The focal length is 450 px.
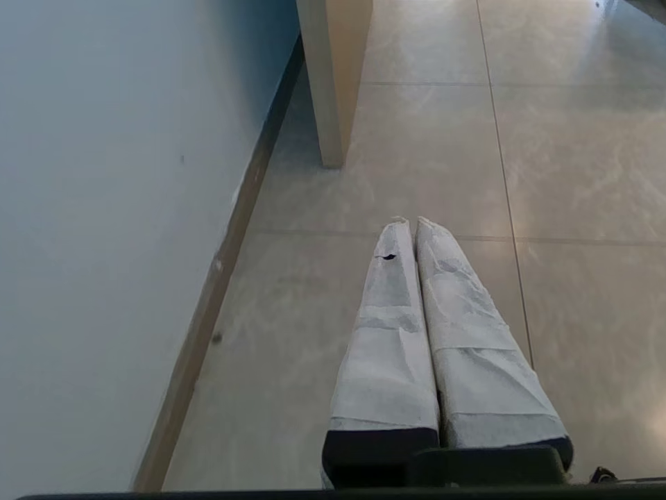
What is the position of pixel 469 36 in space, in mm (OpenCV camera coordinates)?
(469, -734, 1538)

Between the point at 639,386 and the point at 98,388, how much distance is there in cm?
83.1

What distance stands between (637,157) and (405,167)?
1.928 feet

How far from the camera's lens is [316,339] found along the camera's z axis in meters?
0.858

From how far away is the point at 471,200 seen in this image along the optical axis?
1.047 m

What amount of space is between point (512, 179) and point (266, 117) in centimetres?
64.8

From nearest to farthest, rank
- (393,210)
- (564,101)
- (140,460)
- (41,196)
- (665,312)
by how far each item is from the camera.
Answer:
1. (41,196)
2. (140,460)
3. (665,312)
4. (393,210)
5. (564,101)

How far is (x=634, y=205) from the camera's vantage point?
987 millimetres

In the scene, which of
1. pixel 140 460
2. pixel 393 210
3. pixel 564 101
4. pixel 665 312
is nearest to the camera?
pixel 140 460

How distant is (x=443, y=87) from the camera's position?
1359 millimetres

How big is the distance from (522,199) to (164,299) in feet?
2.597

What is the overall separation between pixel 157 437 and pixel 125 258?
291 mm

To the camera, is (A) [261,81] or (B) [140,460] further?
(A) [261,81]

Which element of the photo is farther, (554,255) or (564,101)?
(564,101)

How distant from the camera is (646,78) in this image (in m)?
1.300

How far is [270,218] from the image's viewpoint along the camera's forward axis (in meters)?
1.072

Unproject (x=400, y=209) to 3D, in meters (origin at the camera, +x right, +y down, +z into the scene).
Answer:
(0.157, -0.093, 1.051)

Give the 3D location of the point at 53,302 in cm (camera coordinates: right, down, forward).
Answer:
(-29.7, 5.7, 51.1)

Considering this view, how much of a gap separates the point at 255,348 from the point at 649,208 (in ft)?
3.001

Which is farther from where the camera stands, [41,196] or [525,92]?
[525,92]

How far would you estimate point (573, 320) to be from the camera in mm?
824

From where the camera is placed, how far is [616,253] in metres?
0.909

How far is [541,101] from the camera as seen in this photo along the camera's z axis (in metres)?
1.270
